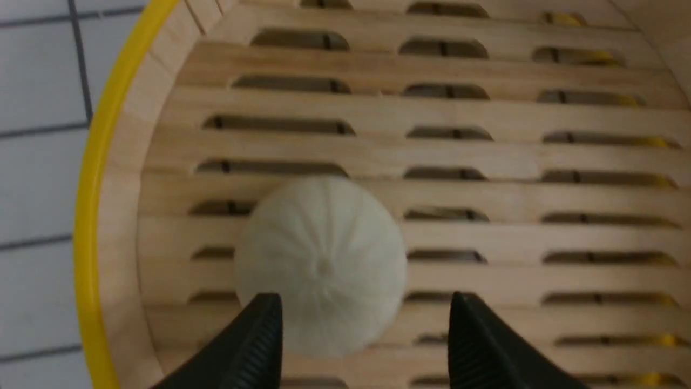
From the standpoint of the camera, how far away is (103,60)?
195 millimetres

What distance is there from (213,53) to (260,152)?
0.123ft

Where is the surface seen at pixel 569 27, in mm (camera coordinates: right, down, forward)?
(84, -65, 185)

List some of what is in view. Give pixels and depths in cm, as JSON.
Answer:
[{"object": "beige-white pleated bun", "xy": [320, 268], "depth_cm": 13.6}]

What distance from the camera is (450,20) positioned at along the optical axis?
7.11 inches

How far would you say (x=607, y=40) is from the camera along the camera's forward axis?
0.186 meters

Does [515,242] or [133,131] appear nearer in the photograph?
[133,131]

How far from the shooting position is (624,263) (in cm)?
18.3

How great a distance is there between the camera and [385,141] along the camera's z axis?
0.587 ft

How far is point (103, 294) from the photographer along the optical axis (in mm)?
132

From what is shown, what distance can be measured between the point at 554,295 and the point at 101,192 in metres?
0.155

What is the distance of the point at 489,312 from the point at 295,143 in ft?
0.314

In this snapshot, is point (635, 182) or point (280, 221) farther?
point (635, 182)

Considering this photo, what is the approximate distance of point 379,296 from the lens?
0.141m

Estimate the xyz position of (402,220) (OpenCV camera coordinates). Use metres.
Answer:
(0.020, 0.007, 0.177)

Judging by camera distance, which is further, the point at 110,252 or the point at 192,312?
the point at 192,312

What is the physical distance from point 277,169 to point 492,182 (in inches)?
3.11

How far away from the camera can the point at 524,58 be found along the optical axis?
18.2 cm
